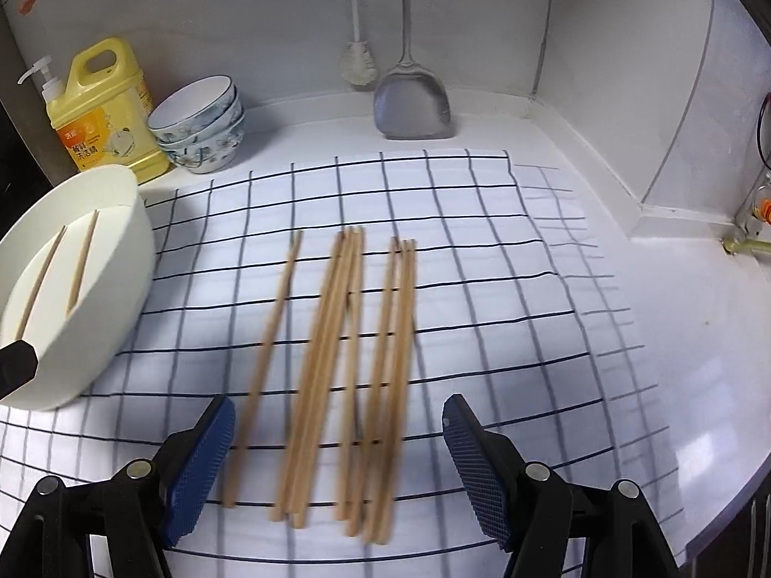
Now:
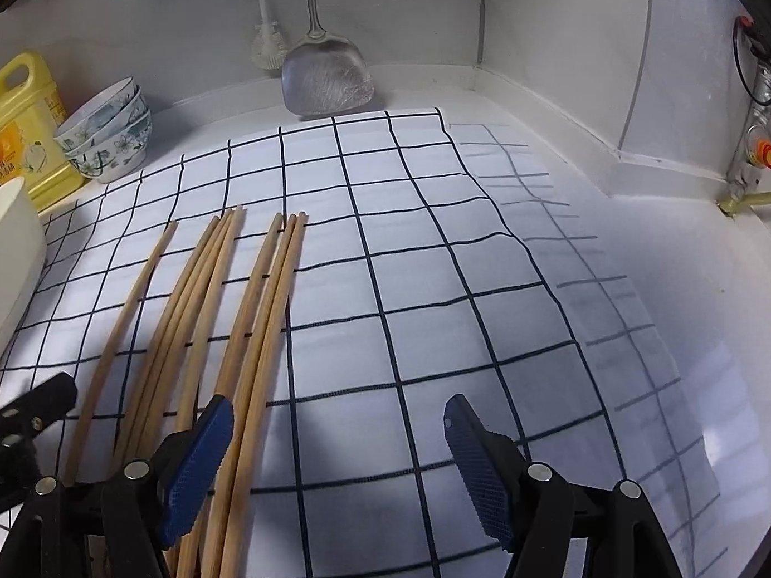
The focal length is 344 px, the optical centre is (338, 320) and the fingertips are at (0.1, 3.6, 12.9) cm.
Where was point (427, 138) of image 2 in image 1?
[498, 180]
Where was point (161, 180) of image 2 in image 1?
[272, 185]
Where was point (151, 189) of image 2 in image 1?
[263, 192]
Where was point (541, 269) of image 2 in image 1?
[573, 301]
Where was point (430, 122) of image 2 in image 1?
[500, 164]
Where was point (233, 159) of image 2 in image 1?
[341, 177]
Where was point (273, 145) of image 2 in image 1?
[376, 169]
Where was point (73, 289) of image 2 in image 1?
[204, 280]
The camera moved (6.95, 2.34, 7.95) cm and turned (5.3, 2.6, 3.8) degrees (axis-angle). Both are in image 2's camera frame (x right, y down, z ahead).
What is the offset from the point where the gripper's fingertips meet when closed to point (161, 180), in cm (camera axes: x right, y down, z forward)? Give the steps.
Same point in image 1: (272, 185)
Lens distortion: too large to triangulate
Depth by eye ≈ 26.4 cm
Right of the camera ≈ -16.1 cm
Down from the camera ≈ -12.8 cm
Offset = (right, down, depth) - fingertips = (-16.1, -12.8, 26.4) - (0.1, 3.6, 12.9) = (-16.2, -16.4, 13.5) cm
If I closed now, would that point be between the fingertips? no
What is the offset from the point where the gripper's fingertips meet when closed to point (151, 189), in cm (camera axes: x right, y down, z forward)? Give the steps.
Same point in image 1: (263, 192)
Lens distortion: too large to triangulate
Depth by eye ≈ 26.3 cm
Right of the camera ≈ -17.0 cm
Down from the camera ≈ -12.0 cm
Offset = (right, down, depth) - fingertips = (-17.0, -12.0, 26.3) - (0.1, 3.6, 12.9) = (-17.1, -15.6, 13.4) cm
If I closed now, would that point be between the fingertips? no
